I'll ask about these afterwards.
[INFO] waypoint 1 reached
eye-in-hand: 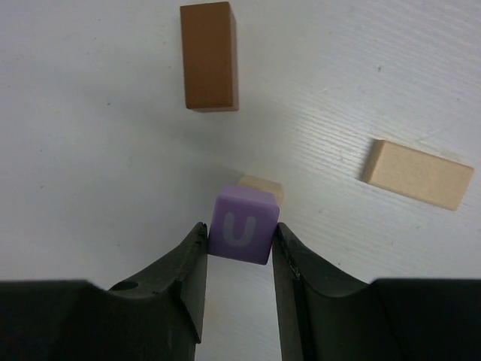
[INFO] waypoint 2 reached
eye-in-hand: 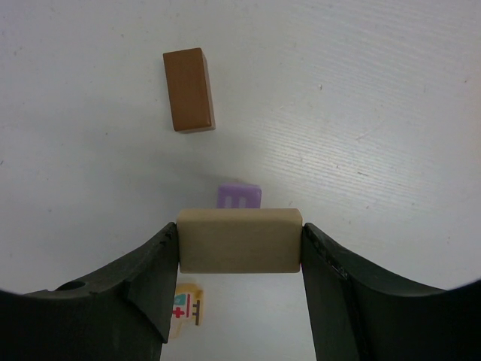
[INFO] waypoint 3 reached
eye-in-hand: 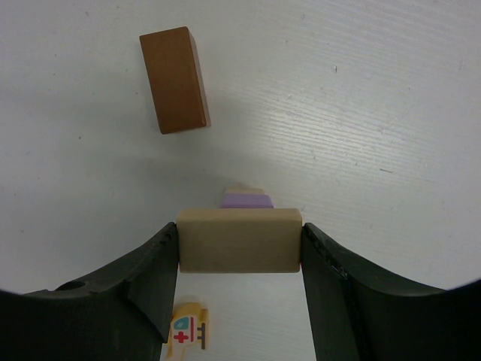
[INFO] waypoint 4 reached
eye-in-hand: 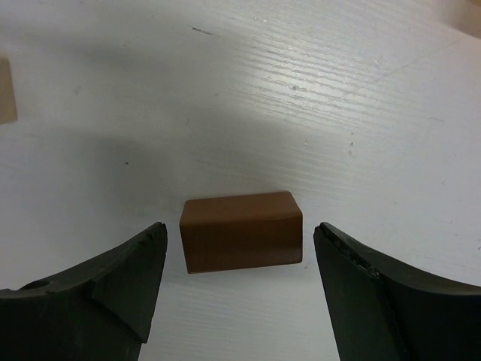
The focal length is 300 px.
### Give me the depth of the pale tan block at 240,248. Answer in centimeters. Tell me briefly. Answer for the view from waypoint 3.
Around 14.0cm.

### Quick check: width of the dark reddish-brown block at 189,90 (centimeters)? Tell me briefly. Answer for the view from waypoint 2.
Looks like 3.1cm.

